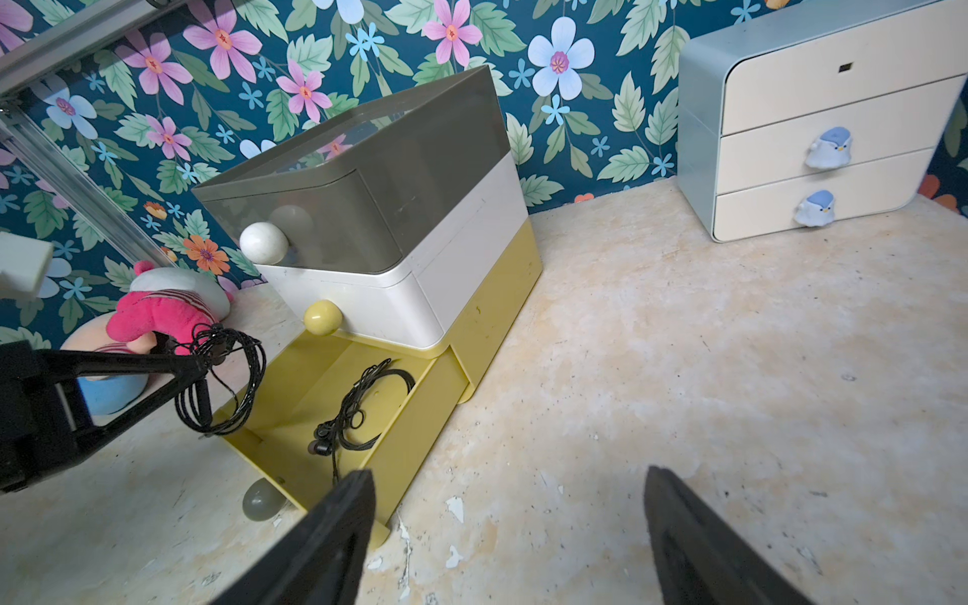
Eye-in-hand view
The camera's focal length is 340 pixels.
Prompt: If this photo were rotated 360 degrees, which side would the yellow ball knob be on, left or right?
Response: left

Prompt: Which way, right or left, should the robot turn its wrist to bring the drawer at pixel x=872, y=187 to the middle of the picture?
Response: right

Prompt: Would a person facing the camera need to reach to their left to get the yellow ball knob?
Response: no

